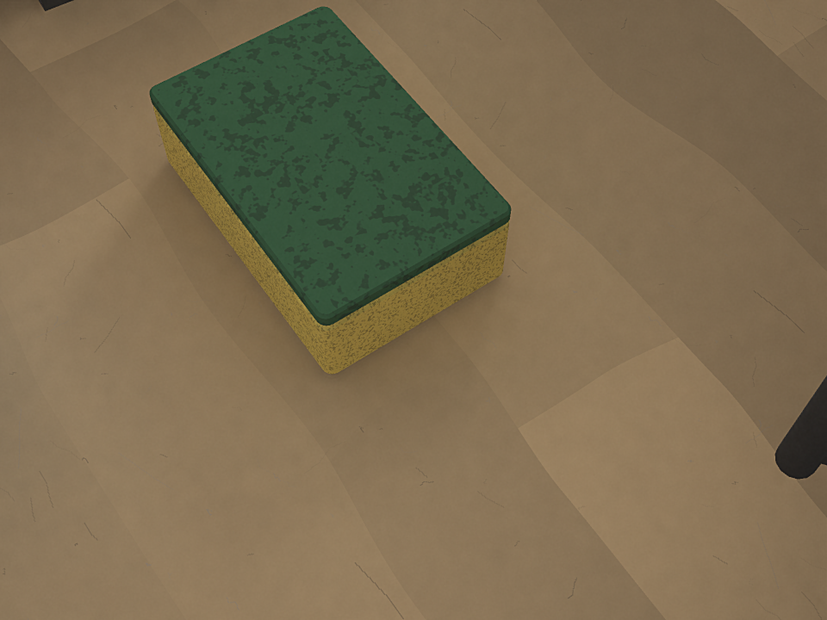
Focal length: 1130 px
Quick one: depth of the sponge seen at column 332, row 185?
0.359 m
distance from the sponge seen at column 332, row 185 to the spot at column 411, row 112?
0.040 m
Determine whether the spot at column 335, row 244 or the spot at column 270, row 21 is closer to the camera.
The spot at column 335, row 244
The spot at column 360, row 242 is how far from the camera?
0.348 m
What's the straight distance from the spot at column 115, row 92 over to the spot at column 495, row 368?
0.183 m
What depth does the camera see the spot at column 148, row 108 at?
0.424 m
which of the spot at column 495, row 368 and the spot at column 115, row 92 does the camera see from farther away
The spot at column 115, row 92
